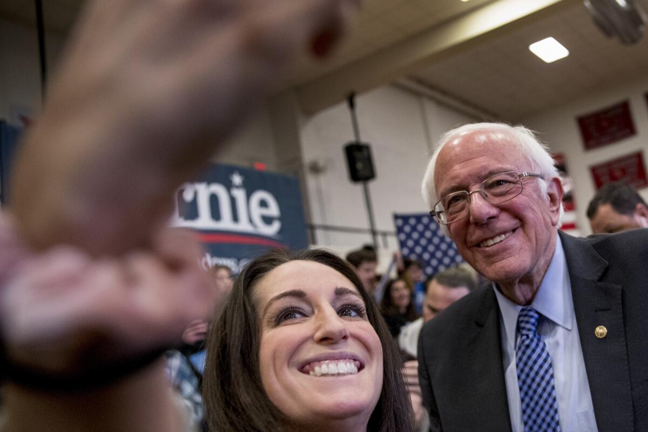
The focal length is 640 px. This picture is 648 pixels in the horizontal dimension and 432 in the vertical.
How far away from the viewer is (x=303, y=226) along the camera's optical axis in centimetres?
662

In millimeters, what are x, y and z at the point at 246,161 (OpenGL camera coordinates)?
(-1007, 705, -8305)

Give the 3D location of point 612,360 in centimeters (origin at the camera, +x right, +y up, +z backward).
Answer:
(74, -37, -165)

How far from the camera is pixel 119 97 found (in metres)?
0.28

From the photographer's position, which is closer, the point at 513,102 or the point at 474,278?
the point at 474,278

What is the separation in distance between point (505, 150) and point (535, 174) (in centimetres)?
11

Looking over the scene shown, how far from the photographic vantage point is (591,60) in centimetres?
987

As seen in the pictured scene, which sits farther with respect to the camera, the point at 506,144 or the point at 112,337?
the point at 506,144

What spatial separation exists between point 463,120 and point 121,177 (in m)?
11.5

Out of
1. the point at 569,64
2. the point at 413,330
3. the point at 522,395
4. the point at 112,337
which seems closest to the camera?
the point at 112,337

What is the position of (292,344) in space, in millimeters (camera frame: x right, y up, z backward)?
(-68, -277, -1378)

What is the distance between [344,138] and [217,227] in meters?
4.30

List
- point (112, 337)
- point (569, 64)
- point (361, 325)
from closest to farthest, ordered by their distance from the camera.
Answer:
point (112, 337) → point (361, 325) → point (569, 64)

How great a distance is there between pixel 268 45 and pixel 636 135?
39.4 ft

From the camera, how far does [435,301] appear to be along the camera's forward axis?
322 centimetres

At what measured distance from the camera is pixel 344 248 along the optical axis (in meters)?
7.64

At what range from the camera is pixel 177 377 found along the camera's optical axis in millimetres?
2025

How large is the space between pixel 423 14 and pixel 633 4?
7.92 ft

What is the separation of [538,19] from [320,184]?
3446mm

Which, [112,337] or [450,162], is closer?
[112,337]

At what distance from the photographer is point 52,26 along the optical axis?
6645mm

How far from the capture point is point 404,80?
402 inches

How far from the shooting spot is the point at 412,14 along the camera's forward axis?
24.3 ft
